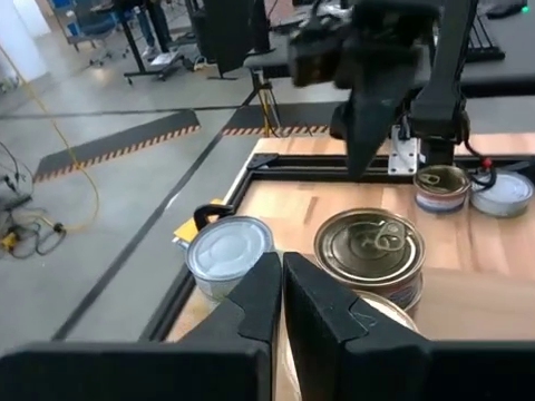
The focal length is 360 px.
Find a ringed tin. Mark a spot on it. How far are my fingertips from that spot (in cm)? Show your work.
Where the fingertips would meet: at (281, 266), depth ≈ 11.0 cm
Ringed tin: at (370, 248), depth ≈ 28.4 cm
Forward = object depth − fingertip depth = 28.4 − 11.0 = 17.4 cm
Right of the fingertips ≈ 8.6 cm
Down from the fingertips ≈ 1.7 cm
Total distance = √(forward² + right² + down²) = √(17.4² + 8.6² + 1.7²) = 19.5 cm
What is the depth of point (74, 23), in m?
5.419
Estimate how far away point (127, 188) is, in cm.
257.3
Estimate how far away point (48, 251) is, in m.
2.187
